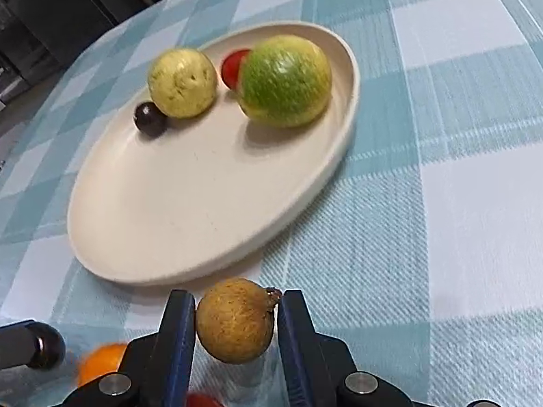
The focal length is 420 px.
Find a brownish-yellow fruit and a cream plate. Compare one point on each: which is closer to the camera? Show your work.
Brownish-yellow fruit: pixel (236, 321), depth ≈ 11.6 cm
Cream plate: pixel (188, 222), depth ≈ 22.9 cm
Comparison: 11.6 < 22.9
Closer: brownish-yellow fruit
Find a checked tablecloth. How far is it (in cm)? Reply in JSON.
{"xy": [523, 174], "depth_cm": 14.2}
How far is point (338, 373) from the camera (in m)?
0.083
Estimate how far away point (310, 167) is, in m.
0.204
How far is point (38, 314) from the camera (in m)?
0.262
